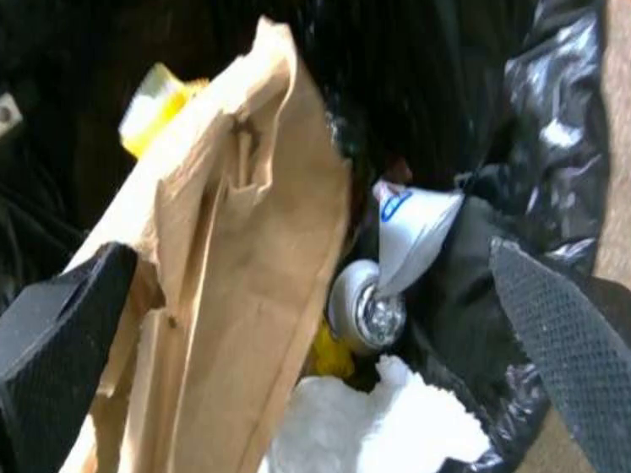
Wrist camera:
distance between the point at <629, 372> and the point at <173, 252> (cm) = 10.4
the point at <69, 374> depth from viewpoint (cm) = 8.1
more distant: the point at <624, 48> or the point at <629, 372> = point at <624, 48>
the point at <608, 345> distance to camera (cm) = 8.1
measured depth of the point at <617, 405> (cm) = 7.9
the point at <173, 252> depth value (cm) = 11.4
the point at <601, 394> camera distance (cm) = 8.3
